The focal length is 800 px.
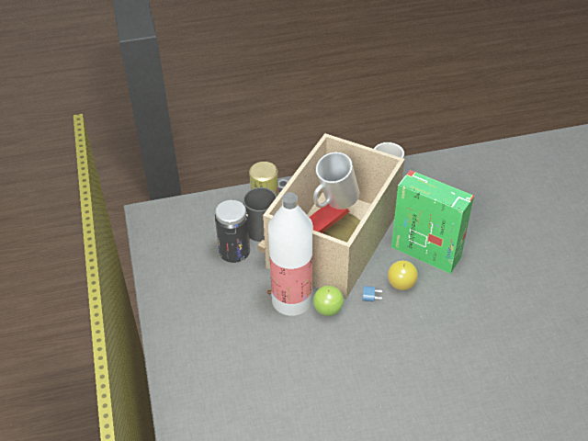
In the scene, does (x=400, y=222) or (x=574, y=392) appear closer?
(x=574, y=392)

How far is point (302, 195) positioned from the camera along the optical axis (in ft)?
6.087

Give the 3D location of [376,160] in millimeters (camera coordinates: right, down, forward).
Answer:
(189, -139, 1848)

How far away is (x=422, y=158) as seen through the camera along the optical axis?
2071mm

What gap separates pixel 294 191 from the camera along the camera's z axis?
1797 millimetres

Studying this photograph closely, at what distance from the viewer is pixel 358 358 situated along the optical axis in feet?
5.400

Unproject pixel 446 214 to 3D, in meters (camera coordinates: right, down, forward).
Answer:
(0.322, -0.013, 1.688)

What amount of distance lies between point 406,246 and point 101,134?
2.100m

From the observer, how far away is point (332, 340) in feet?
5.507

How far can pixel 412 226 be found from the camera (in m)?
1.772

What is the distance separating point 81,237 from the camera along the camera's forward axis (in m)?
3.123

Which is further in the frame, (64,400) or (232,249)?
(64,400)

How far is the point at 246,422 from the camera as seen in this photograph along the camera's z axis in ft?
5.078

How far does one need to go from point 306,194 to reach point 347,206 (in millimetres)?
109

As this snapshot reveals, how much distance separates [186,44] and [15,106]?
0.890 metres

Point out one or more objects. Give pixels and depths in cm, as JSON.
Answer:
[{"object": "jar", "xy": [232, 231], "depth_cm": 174.8}, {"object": "block", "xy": [326, 218], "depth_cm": 185.1}]

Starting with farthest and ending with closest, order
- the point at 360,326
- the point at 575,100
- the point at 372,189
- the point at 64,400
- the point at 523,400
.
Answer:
the point at 575,100 > the point at 64,400 > the point at 372,189 > the point at 360,326 > the point at 523,400

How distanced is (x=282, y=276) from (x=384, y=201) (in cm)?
30.6
